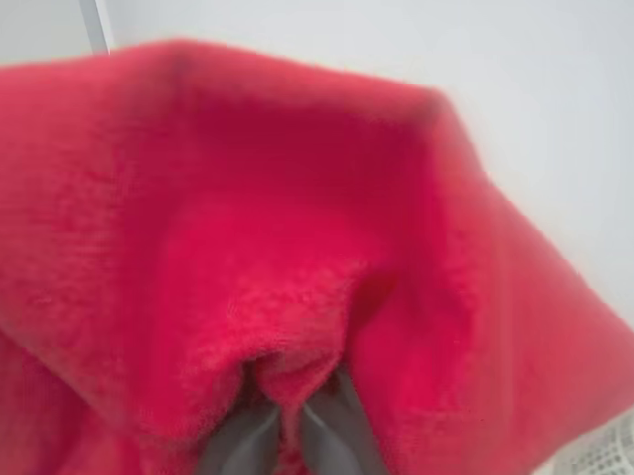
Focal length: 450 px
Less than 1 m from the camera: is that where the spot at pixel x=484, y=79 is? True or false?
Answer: True.
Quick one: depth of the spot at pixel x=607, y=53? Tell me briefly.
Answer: It's about 0.442 m away.
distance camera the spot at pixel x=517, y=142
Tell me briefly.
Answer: Approximately 0.506 m.
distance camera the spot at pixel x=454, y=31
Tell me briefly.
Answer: 0.508 m.
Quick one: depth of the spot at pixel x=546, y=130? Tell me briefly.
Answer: Roughly 0.487 m.
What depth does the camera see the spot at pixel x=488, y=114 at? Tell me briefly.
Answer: I'd estimate 0.514 m.
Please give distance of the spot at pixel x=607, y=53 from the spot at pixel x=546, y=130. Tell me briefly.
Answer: roughly 0.079 m
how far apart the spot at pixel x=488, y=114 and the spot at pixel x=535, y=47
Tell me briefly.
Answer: It comes to 0.072 m.
